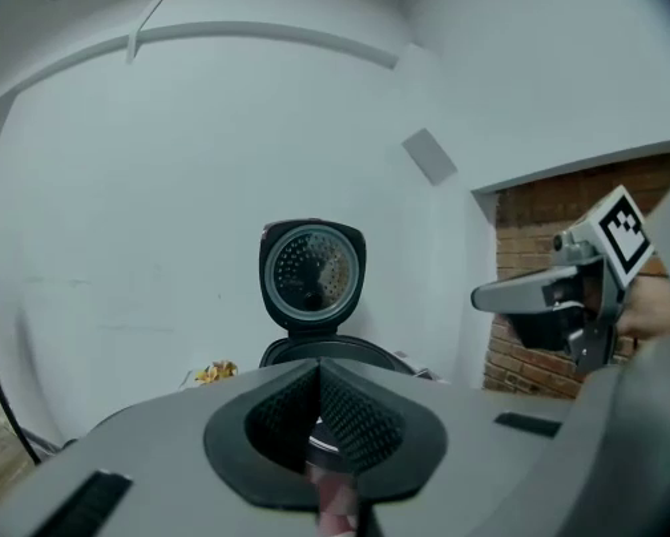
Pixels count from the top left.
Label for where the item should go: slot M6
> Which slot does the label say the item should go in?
Slot M6
> Check the photo: how much farther is the spot at pixel (444,309) than the spot at pixel (295,99)? Measure in centimetres.
approximately 17.6cm
> distance from camera to the spot at pixel (282,137)? Measure in centimetres.
approximately 60.2cm
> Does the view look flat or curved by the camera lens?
Curved, like a wide-angle fisheye view.
> Report the depth difference of the spot at pixel (446,237) with respect to the spot at pixel (293,197). Measure in centimetres.
approximately 15.4cm
> Compute the depth of the lid at (313,275) in camera coordinates. Measure in centimetres.
approximately 47.9cm
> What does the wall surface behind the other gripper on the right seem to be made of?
It seems to be made of brownish-orange bricks.
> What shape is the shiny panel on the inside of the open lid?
The shiny panel is round.
